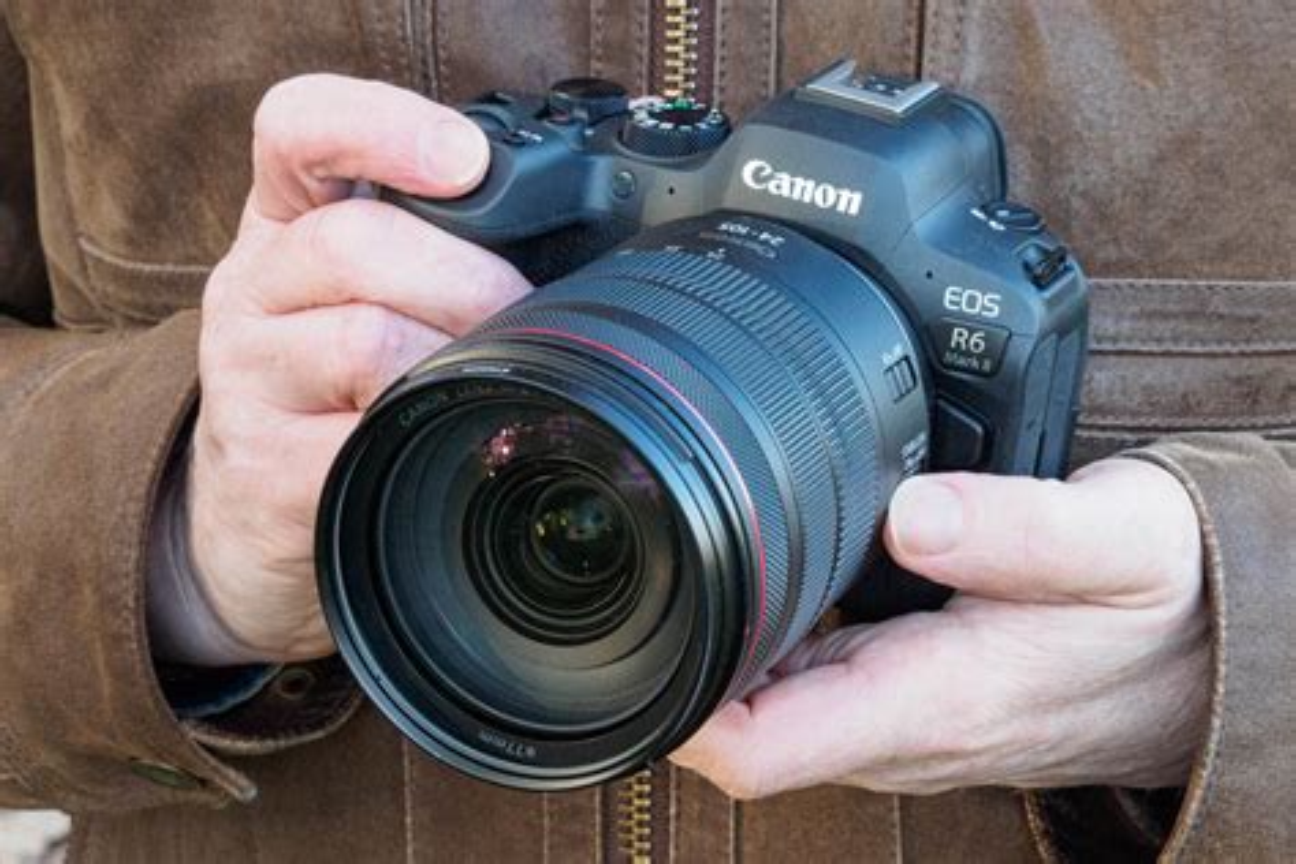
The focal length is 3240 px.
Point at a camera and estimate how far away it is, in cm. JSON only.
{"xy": [684, 411], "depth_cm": 61.4}
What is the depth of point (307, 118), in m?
0.69
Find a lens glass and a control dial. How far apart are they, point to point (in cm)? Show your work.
Lens glass: pixel (534, 564), depth ≈ 66.8 cm
Control dial: pixel (673, 129), depth ≈ 70.2 cm
Offset in the image plane ≈ 9.7 cm
Depth offset = 70.2 - 66.8 = 3.4 cm
Distance = √(offset in the image plane² + depth offset²) = √(9.7² + 3.4²) = 10.3 cm
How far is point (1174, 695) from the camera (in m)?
0.69
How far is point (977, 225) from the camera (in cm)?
68.6
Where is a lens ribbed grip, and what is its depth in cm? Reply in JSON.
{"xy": [745, 403], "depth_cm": 63.1}
